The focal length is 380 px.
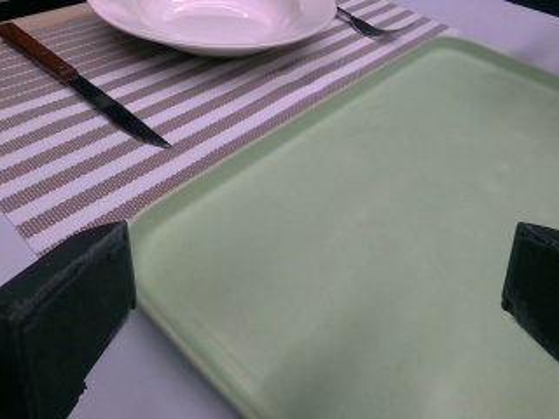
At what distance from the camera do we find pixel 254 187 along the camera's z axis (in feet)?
0.73

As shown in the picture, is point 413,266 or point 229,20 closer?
point 413,266

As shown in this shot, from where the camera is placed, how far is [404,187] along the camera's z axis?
235mm

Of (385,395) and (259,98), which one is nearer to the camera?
(385,395)

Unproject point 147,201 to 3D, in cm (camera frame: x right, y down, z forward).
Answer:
(-7.4, -0.4, 21.4)

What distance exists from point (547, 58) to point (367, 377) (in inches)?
15.30

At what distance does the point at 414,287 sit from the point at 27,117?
261 mm

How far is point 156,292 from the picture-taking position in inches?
6.91

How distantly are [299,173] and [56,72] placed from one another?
0.20 metres

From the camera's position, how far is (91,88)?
0.27 metres

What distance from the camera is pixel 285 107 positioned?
0.936 ft

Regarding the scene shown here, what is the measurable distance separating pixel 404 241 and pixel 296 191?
6.8 cm

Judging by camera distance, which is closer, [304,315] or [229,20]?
[304,315]

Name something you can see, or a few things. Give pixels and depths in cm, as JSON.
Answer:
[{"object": "green tray", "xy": [402, 227], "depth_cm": 21.3}, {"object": "wooden-handled knife", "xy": [79, 82], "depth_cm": 27.6}, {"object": "striped placemat", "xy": [27, 164], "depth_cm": 22.4}, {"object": "white plate", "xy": [215, 21], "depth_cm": 35.6}]

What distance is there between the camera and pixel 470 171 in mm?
250

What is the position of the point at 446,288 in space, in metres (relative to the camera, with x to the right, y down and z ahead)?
(0.084, 0.040, 0.189)

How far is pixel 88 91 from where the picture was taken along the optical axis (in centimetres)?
27.0

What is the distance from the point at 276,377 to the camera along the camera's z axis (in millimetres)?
155
